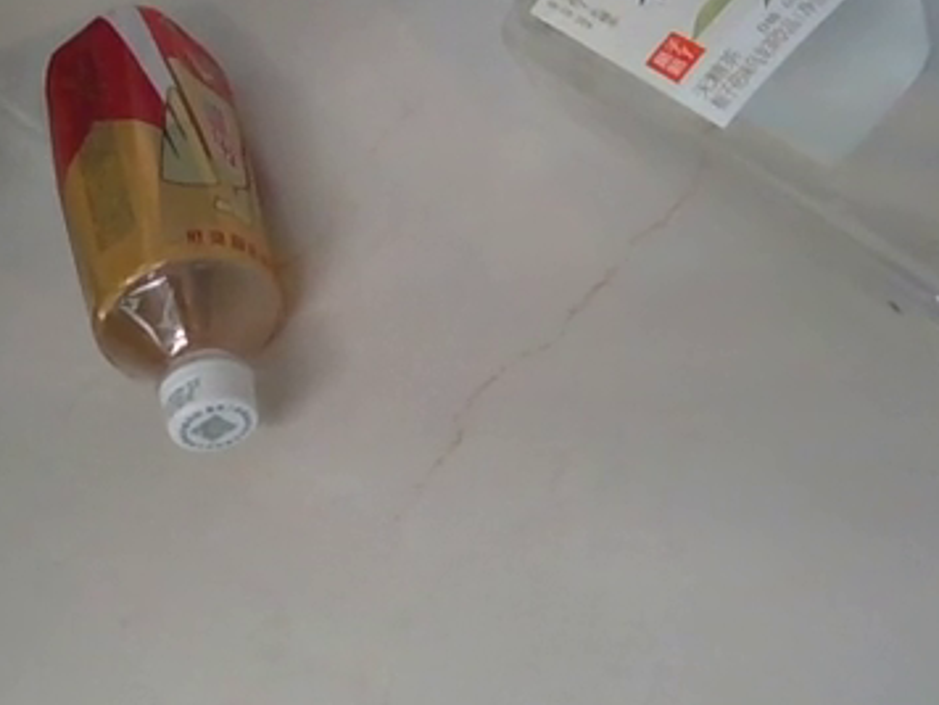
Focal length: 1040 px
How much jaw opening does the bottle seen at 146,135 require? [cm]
6.6 centimeters
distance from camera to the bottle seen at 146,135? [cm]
36.3 centimeters
